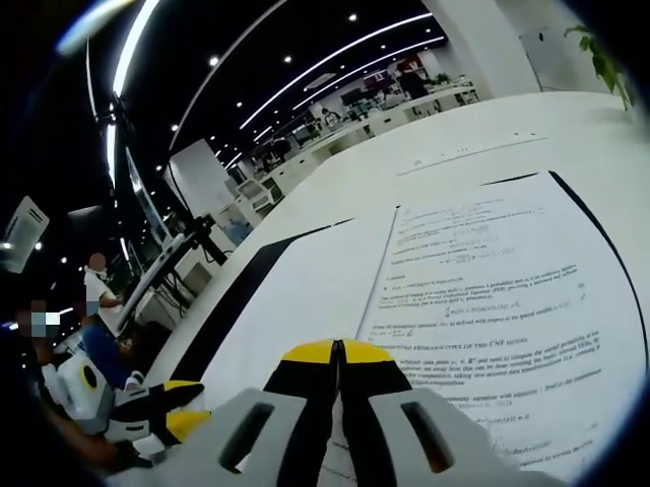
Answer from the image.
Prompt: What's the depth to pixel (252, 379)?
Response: ~14.5 centimeters.

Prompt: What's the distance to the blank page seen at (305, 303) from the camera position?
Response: ~19.2 centimeters.

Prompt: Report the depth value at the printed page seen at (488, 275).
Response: ~10.6 centimeters.

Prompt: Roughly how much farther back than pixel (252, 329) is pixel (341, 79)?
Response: ~455.1 centimeters.

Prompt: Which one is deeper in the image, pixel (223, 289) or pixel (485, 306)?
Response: Pixel (223, 289).

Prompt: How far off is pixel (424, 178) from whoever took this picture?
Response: ~27.6 centimeters.

